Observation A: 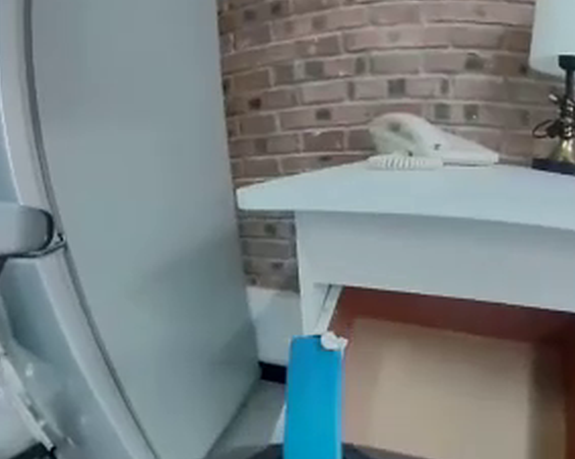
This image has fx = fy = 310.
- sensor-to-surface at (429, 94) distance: 65.0 centimeters
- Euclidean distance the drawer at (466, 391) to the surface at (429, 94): 62.8 centimeters
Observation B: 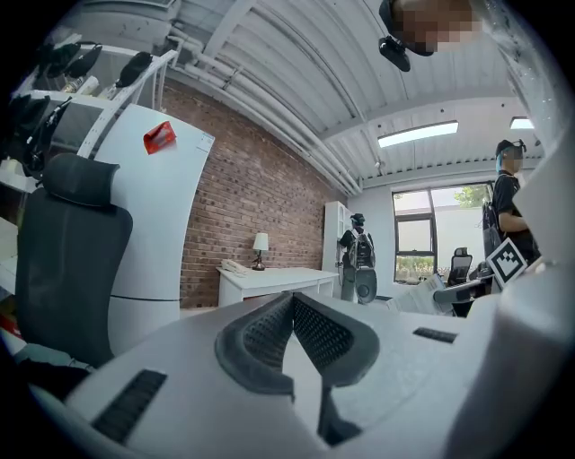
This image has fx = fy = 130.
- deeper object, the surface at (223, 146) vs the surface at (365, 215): The surface at (365, 215)
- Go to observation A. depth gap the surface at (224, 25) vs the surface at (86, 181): 36.0 centimeters
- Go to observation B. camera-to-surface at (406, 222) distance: 265.8 centimeters
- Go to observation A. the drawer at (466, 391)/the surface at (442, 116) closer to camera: The drawer at (466, 391)
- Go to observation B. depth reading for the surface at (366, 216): 302.4 centimeters
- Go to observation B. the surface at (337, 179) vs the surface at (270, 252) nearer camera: The surface at (270, 252)
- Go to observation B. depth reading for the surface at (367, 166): 264.1 centimeters
